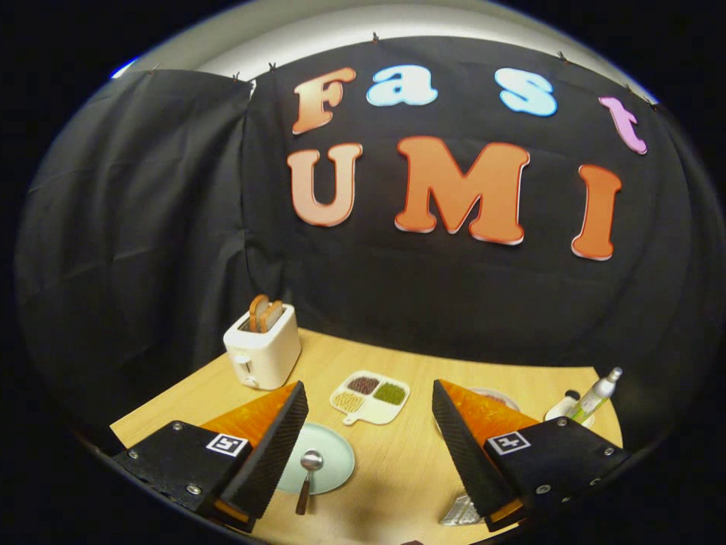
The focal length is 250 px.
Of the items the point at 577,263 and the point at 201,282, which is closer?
the point at 577,263

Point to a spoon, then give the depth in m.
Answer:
(311, 464), 0.305 m

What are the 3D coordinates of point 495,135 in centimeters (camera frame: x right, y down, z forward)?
(34.7, -42.7, 49.2)

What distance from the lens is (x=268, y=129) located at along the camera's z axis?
796 millimetres

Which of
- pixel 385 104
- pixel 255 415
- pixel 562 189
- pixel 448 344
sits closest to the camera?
pixel 255 415

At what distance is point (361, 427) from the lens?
419mm

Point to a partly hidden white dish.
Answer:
(497, 396)

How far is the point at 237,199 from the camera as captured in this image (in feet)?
3.053

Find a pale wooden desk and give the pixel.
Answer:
[403,454]

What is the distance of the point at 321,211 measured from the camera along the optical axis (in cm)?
81.9

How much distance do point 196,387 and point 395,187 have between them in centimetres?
85.7

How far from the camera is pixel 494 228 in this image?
58.5 centimetres

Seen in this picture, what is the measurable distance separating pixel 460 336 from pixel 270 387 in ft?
1.945

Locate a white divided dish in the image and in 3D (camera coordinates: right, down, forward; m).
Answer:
(371, 397), at (0.018, 0.327, 0.499)

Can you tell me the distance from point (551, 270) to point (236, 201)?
1.182 meters

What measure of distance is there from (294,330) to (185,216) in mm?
712

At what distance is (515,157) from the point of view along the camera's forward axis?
489mm

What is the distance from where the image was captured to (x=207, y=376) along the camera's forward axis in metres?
0.541

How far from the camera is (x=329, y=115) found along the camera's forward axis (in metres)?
0.674

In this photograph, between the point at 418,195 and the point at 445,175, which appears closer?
the point at 445,175

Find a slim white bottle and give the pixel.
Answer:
[596, 393]

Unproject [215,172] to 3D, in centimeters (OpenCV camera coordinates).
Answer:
(-62.8, -49.5, 83.8)
